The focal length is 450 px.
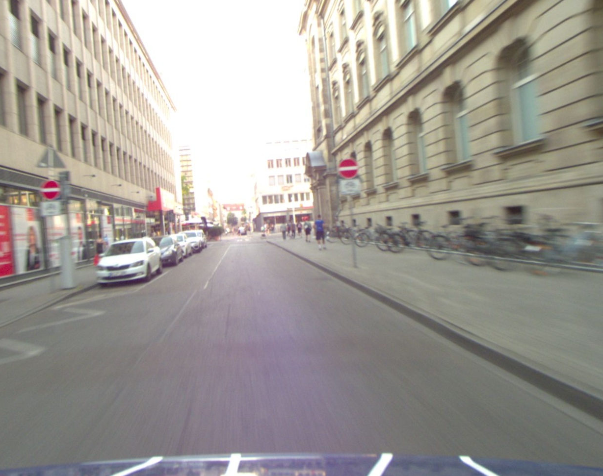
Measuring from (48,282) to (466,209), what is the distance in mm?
15093

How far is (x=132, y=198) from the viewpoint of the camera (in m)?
31.2

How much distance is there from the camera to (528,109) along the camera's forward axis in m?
13.0

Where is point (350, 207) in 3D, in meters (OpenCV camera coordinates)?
(2.98, -2.12, 31.21)

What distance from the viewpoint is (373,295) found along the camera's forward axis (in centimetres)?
949

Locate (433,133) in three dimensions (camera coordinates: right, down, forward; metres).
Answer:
(4.74, -3.92, 17.58)

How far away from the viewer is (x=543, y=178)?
12.0 meters

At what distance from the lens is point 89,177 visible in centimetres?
2181

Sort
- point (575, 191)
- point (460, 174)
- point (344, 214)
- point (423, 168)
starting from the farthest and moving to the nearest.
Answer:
point (344, 214) > point (423, 168) > point (460, 174) > point (575, 191)

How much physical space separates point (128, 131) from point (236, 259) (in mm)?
16037

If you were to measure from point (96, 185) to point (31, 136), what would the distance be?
717 centimetres

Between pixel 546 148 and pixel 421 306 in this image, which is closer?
pixel 421 306

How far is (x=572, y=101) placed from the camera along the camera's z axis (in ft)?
35.2

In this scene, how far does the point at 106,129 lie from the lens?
26.1 metres

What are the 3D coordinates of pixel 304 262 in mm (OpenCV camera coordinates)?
(-73, 1026, 19066)

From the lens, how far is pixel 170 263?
19.5 m

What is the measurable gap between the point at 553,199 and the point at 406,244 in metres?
6.23

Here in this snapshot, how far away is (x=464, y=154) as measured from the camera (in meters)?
16.5

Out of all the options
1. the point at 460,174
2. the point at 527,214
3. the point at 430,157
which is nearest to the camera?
the point at 527,214

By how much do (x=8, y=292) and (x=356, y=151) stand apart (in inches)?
821

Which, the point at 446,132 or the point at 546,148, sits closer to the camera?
the point at 546,148

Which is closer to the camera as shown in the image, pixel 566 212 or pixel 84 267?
pixel 566 212

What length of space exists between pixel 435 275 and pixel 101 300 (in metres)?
8.64
